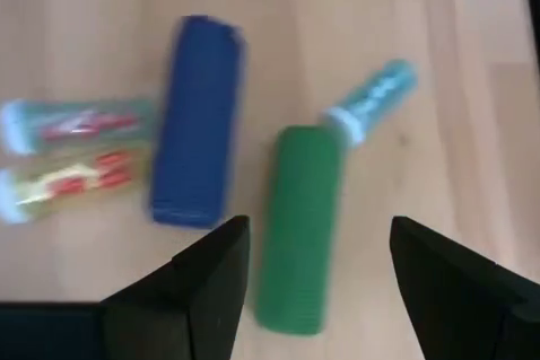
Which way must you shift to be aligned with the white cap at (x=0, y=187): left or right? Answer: Left.
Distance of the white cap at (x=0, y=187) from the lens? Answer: 17.9 centimeters.
